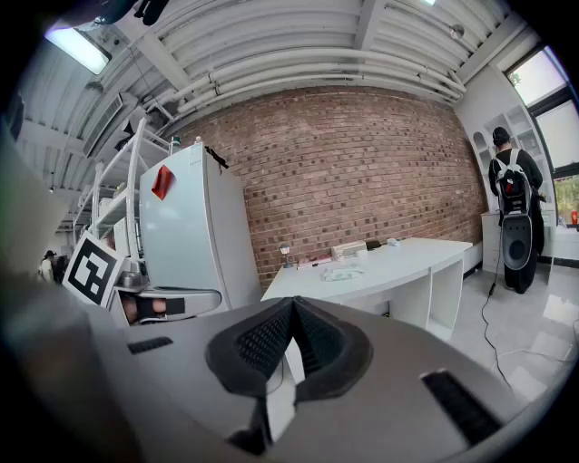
Say which is nearer to the lens: the pack at (343,273) or the spot at pixel (348,135). -> The pack at (343,273)
Which one's nearer, the spot at pixel (350,279) or the spot at pixel (342,178)? -> The spot at pixel (350,279)
From this vantage point, how far off is the spot at pixel (269,218) (inches)? Round it. -> 44 in
The spot at pixel (318,250) is less than 30 in from camera, true? Yes or no? -> No
Find the depth of the spot at pixel (269,268). I need it in inches. Round it. -> 45 in
